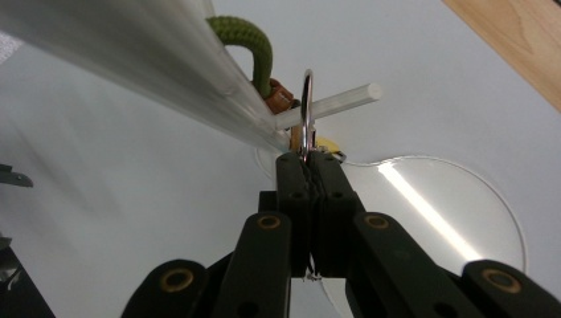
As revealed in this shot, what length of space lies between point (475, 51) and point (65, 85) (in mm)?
418

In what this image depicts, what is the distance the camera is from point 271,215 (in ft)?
0.248

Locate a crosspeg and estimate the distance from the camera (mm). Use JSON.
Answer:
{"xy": [331, 102], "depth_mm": 115}

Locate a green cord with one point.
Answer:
(256, 45)

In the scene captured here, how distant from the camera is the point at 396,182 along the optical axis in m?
0.254

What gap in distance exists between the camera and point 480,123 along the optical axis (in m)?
0.252

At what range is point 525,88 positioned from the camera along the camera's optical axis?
0.249 metres

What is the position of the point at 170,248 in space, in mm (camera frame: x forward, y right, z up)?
(288, -111, -90)

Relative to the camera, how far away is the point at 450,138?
0.838 ft

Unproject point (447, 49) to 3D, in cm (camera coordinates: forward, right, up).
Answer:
(26.1, 15.3, 9.9)

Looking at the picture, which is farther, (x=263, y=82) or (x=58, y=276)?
(x=58, y=276)

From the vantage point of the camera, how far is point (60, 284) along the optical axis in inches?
12.01

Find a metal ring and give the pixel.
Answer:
[306,113]

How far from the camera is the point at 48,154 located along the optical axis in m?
0.314

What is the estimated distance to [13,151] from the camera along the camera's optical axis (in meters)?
0.320

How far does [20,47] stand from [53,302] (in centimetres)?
28.6

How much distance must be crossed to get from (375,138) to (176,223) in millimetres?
210

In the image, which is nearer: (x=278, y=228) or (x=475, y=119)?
(x=278, y=228)

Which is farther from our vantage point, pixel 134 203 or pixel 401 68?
pixel 134 203

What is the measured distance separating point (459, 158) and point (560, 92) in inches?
4.77
